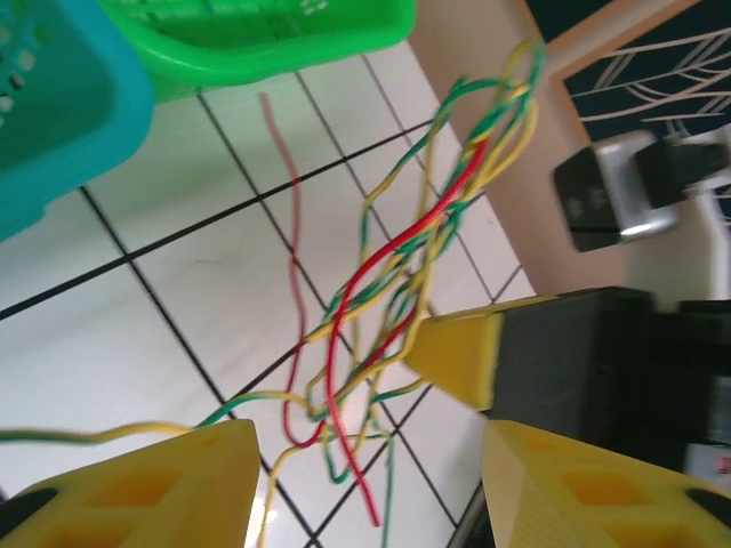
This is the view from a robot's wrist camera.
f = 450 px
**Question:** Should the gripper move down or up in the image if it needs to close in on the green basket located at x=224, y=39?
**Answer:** up

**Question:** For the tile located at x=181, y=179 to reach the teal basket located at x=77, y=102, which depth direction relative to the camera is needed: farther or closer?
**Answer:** closer

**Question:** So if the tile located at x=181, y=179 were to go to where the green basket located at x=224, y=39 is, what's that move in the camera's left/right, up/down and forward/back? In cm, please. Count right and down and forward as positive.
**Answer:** 1.2, -11.2, 4.5

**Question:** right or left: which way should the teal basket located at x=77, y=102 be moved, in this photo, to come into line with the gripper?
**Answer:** right

